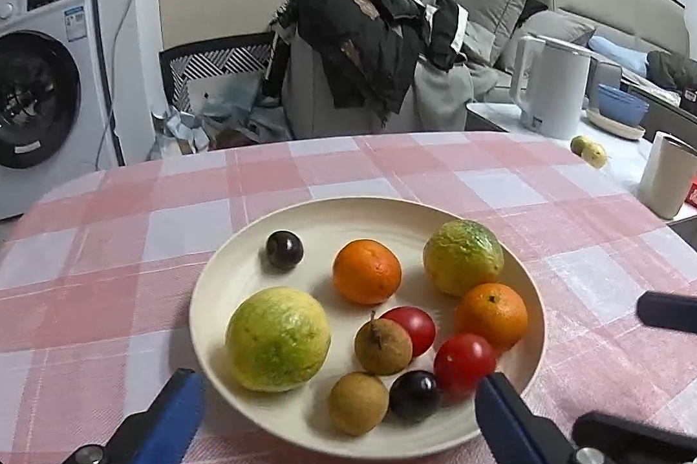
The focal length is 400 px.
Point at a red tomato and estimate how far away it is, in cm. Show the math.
Position in the image: (420, 326)
Edge pixels: (397, 307), (430, 346)
Size in the image = sqrt((430 - 397)^2 + (346 - 307)^2) = 51 px
Real size: about 2.6 cm
Distance from the camera = focal length * real size / size in the image = 400 * 2.6 / 51 = 20.4 cm
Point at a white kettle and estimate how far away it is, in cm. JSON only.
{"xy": [557, 66], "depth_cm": 68.1}
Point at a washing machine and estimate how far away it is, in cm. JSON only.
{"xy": [43, 37], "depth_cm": 81.1}
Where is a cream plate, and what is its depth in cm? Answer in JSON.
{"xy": [237, 271], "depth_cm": 24.1}
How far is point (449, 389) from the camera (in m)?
0.174
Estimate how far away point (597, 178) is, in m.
0.415
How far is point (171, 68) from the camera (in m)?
1.460
